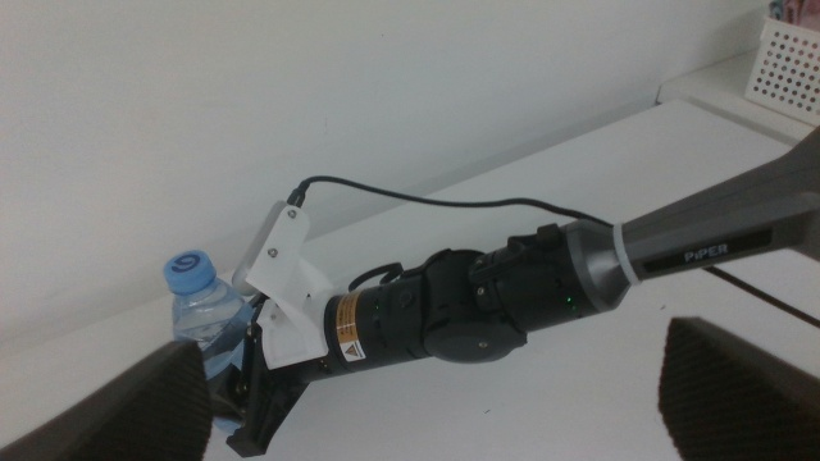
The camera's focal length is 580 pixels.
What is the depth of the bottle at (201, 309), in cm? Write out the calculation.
True size ≈ 8.5 cm
Edges: (165, 264), (241, 358)
Size in the image = sqrt((241 - 165)^2 + (358 - 264)^2) = 121 px
Depth = focal length * true size / size in the image = 580 * 8.5 / 121 = 40.7 cm
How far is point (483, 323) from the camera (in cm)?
34.3
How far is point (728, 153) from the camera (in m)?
0.82
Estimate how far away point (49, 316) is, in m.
0.61
